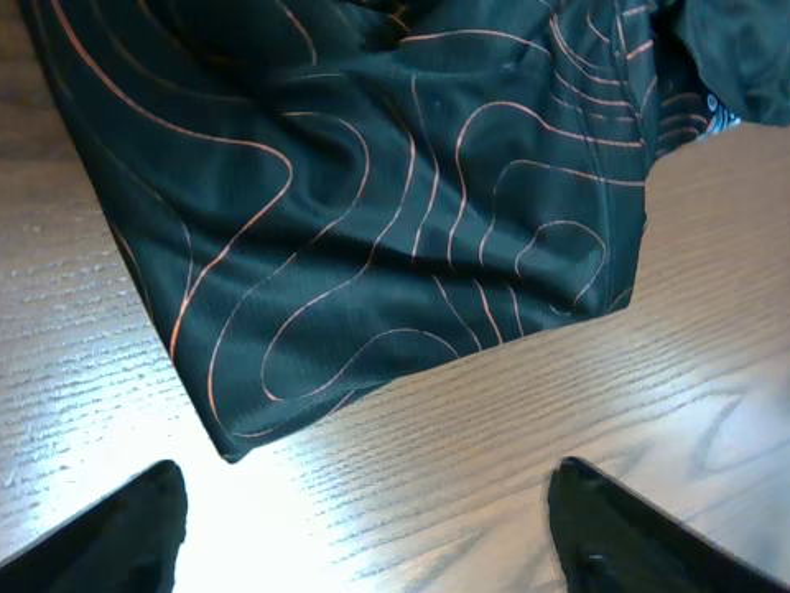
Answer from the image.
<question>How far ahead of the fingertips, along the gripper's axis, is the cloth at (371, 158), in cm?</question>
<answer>11.0 cm</answer>
